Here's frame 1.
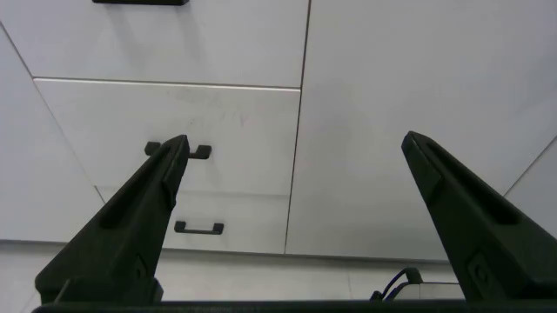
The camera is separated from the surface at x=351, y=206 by 551 mm.
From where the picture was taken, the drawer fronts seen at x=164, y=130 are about 454 mm away.
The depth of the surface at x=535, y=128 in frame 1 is 421 mm.
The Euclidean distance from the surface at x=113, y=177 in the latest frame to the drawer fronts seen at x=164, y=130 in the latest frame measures 174 mm.
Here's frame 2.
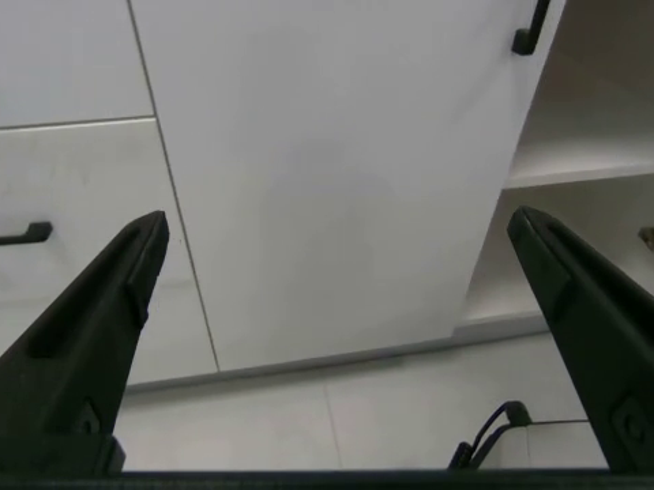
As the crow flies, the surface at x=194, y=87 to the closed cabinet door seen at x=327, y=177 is 170 mm.
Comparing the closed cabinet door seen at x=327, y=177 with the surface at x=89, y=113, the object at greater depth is the closed cabinet door seen at x=327, y=177.
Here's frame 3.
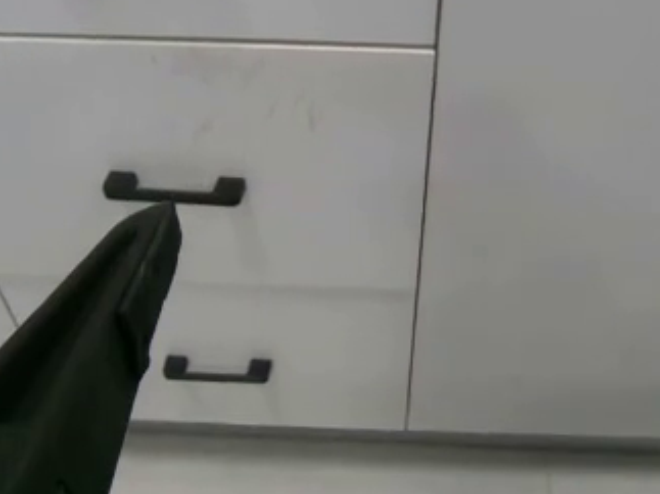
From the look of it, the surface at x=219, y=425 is 816 mm from the camera.
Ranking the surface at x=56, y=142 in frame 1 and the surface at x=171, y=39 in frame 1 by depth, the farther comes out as the surface at x=56, y=142 in frame 1.
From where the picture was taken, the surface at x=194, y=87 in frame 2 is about 415 mm away.
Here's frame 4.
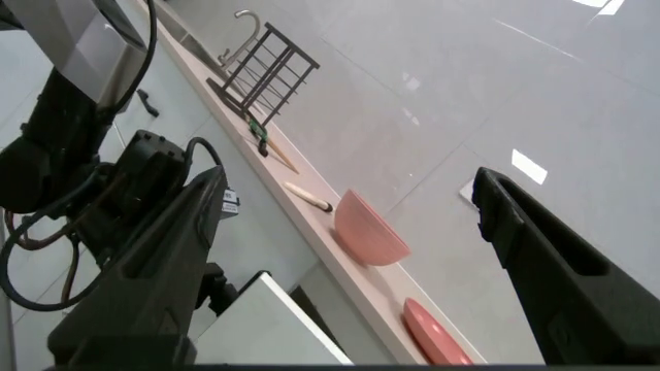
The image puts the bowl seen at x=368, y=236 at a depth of 509 mm.
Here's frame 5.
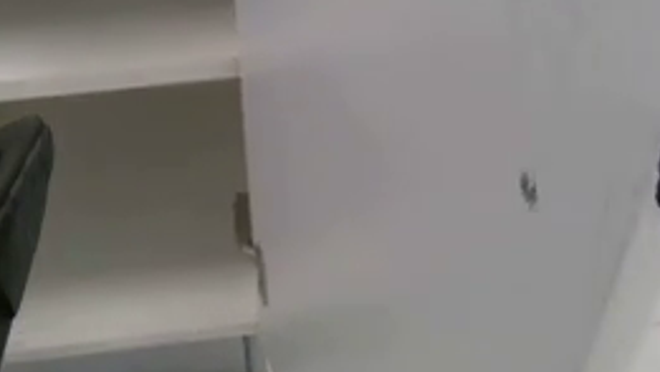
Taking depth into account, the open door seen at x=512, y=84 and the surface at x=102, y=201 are 690 mm apart.
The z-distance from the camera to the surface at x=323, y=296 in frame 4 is 450 mm.
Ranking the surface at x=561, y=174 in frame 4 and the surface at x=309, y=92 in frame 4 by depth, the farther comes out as the surface at x=309, y=92 in frame 4.
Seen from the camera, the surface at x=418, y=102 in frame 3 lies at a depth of 462 mm.
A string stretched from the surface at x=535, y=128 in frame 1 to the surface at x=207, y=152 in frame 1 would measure 499 mm.
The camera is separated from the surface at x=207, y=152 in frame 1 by 461 mm.
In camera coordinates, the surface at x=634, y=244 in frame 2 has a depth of 827 mm.
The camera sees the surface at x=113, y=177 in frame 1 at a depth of 538 mm.
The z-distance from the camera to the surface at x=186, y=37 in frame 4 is 1526 mm.
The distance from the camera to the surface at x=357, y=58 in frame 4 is 1376 mm.
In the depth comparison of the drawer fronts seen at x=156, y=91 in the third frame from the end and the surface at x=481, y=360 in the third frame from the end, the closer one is the drawer fronts seen at x=156, y=91 in the third frame from the end.
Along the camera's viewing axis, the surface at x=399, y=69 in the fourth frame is 1263 mm out.
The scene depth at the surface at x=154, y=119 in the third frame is 498 mm.
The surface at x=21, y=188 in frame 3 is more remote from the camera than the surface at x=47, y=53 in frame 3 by 81 mm.
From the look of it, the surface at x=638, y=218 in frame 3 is 506 mm from the camera.
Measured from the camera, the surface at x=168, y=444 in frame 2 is 730 mm away.
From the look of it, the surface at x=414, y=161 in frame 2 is 517 mm from the camera.
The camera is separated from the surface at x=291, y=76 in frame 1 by 380 mm.
